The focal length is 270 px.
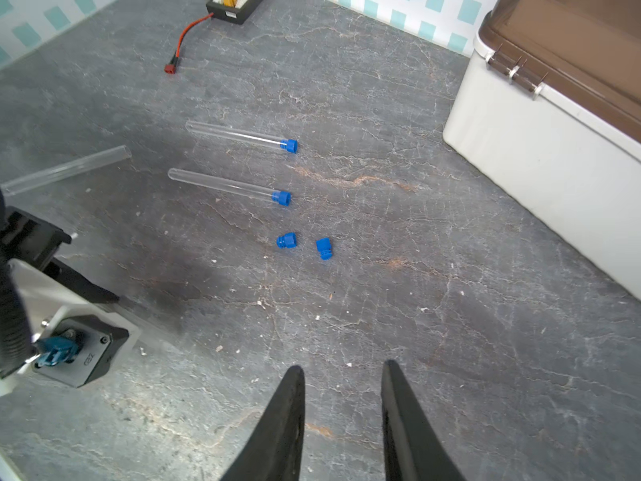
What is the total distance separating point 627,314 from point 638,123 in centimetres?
19.5

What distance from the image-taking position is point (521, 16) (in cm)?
22.3

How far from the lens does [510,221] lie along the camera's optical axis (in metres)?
0.317

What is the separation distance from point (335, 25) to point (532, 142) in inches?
15.79

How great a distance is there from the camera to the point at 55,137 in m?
0.404

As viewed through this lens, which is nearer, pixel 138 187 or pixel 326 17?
pixel 138 187

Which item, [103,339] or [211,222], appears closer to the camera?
[103,339]

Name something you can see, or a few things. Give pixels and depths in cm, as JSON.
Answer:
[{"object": "unstoppered tube", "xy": [66, 168], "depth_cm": 36.8}]

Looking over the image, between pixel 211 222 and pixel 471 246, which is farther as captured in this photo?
pixel 211 222

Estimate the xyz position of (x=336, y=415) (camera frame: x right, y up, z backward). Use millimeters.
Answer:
(16, -151, -253)

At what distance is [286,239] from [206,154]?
17.3 cm

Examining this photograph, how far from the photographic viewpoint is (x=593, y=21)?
19.1 centimetres

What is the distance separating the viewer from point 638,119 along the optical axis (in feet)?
0.632

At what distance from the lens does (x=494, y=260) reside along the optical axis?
30.0 centimetres

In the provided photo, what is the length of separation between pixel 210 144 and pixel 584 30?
41.3 centimetres

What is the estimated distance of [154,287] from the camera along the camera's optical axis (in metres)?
0.310

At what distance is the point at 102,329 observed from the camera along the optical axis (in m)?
0.189

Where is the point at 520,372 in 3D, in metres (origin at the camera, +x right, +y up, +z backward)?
(0.199, -0.122, -0.256)
